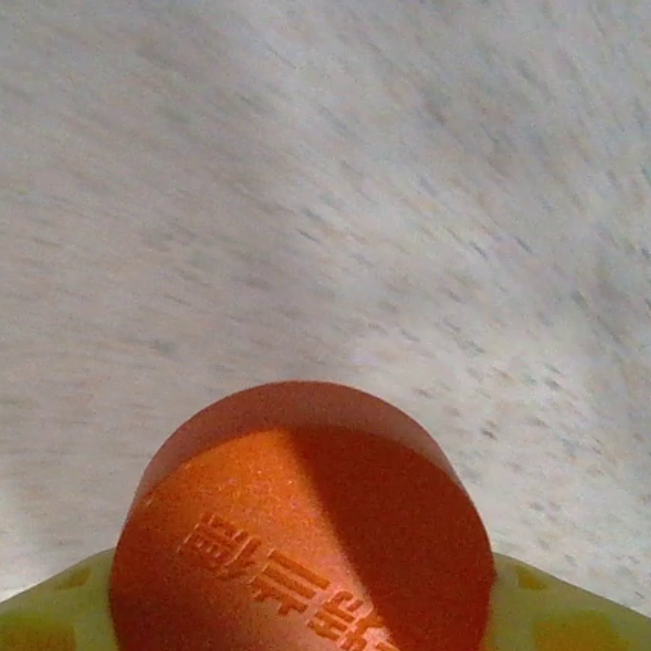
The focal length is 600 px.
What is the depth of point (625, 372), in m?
0.17
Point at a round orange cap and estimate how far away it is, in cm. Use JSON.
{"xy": [303, 572], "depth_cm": 7.1}
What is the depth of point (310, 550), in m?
0.07
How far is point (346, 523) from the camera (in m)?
0.07
